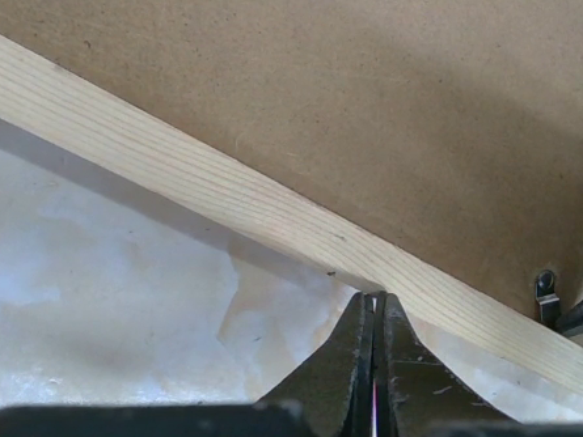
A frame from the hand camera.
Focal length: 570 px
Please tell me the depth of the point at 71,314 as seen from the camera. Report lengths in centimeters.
14.7 cm
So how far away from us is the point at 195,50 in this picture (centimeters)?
13.5 cm
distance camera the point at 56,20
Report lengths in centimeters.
12.8 cm
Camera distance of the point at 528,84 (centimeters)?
15.7 cm
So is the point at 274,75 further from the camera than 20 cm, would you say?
No
